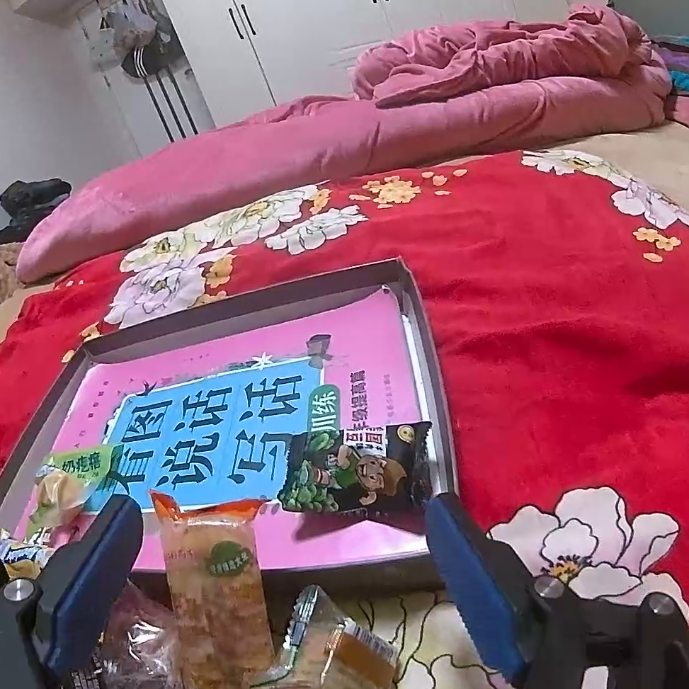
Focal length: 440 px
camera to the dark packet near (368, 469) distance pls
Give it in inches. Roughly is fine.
7 in.

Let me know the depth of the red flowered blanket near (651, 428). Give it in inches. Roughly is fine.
7 in.

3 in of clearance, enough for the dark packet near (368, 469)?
Yep.

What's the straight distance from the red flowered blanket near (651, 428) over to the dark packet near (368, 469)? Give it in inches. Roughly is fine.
6 in.

